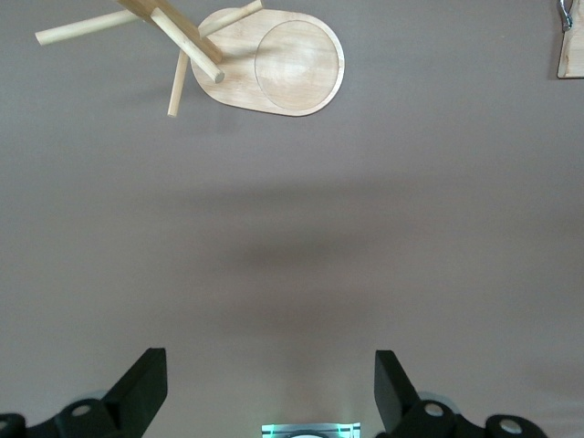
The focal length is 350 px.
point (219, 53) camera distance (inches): 19.0
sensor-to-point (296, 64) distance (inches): 19.5
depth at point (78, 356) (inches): 25.4
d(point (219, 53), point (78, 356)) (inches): 23.0
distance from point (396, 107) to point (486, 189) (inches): 7.8
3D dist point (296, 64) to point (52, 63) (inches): 13.7
